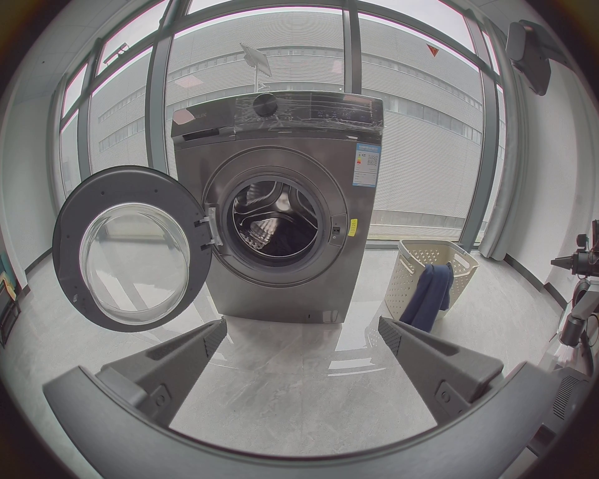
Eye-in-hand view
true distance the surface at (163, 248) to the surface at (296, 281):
41.8 centimeters
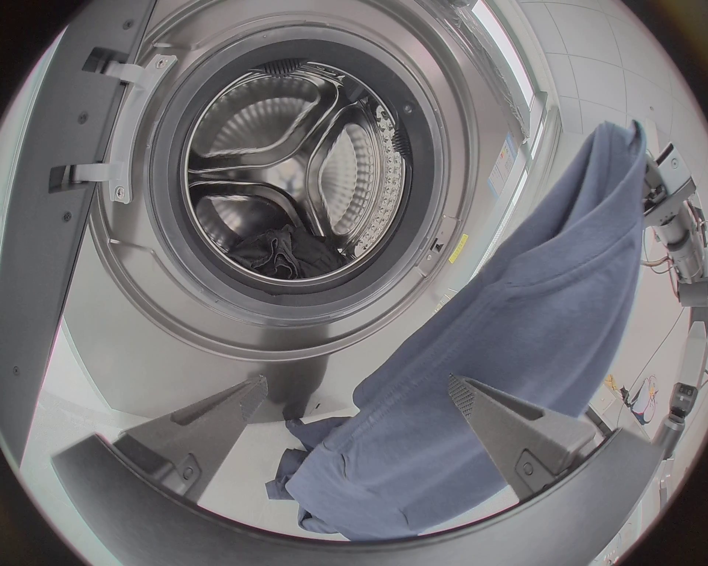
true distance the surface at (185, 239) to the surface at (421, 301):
34.0 centimeters
